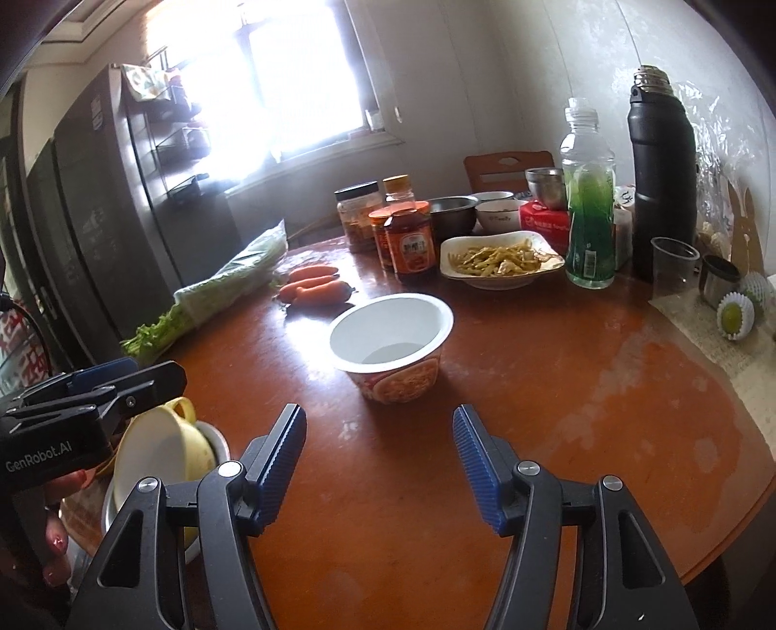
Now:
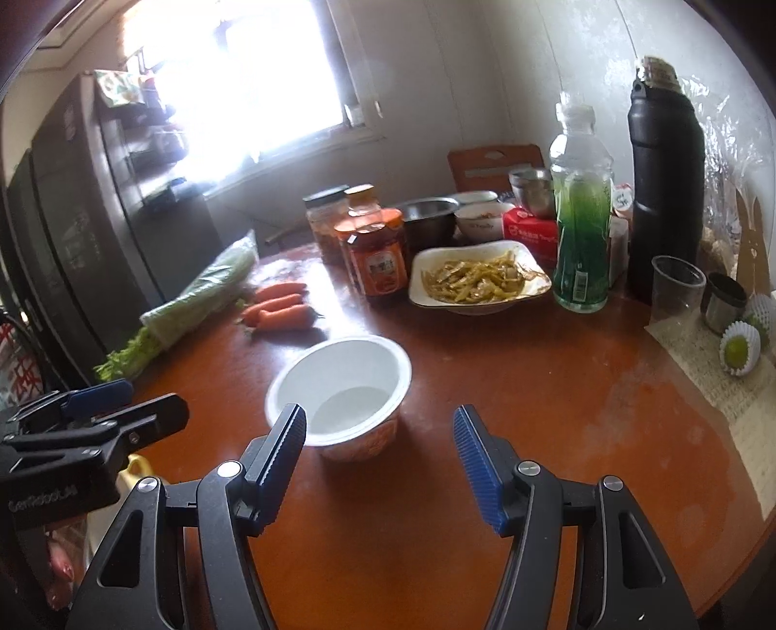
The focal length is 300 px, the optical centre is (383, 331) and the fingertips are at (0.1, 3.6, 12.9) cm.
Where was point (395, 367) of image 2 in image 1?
[437, 319]
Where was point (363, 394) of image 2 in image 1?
[404, 348]
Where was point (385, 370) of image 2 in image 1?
[426, 324]
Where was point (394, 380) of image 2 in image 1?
[435, 330]
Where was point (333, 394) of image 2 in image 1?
[375, 349]
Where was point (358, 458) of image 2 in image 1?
[401, 399]
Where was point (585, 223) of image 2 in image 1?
[592, 208]
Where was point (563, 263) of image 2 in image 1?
[574, 245]
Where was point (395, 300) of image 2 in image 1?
[424, 279]
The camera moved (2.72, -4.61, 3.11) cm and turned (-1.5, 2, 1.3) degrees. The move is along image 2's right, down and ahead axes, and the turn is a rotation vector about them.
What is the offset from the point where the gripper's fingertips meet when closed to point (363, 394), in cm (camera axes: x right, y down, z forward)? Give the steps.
In image 1: (404, 348)
Lens distortion: small
Corrected for the turn = (404, 348) rotated by (1.5, -2, -1.3) degrees = (394, 340)
Disparity in y = 340 - 394 = -54 px
Pixels from centre = 340 - 331 = 9 px
Depth = (focal length * move down - pixels from centre * move ahead) / disparity = (300 * (-4.61) - 9 * 3.11) / (-54) = (-1383 - 27.99) / (-54) = -1410.99 / (-54) = 26.1 cm
Right of the camera = (x - centre x) * depth / focal length = (363 - 383) * 26.1 / 300 = -1.7 cm
Down from the camera = (y - centre y) * depth / focal length = (394 - 331) * 26.1 / 300 = 5.5 cm
Offset = (right, down, depth) - fingertips = (-1.7, 5.5, 26.1) - (0.1, 3.6, 12.9) = (-1.8, 1.9, 13.2) cm
If I closed now, would that point be between the fingertips? no
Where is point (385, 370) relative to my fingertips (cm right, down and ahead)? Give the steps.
In image 1: (426, 324)
Lens distortion: small
Corrected for the turn = (426, 324) rotated by (1.5, -2, -1.3) degrees = (415, 315)
Disparity in y = 315 - 370 = -55 px
Pixels from centre = 315 - 331 = -16 px
Depth = (focal length * move down - pixels from centre * move ahead) / disparity = (300 * (-4.61) - (-16) * 3.11) / (-55) = (-1383 - (-49.76)) / (-55) = -1333.24 / (-55) = 24.2 cm
Right of the camera = (x - centre x) * depth / focal length = (385 - 383) * 24.2 / 300 = 0.2 cm
Down from the camera = (y - centre y) * depth / focal length = (370 - 331) * 24.2 / 300 = 3.1 cm
Offset = (right, down, depth) - fingertips = (0.2, 3.1, 24.2) - (0.1, 3.6, 12.9) = (0.1, -0.5, 11.3) cm
If I closed now, would that point be between the fingertips? no
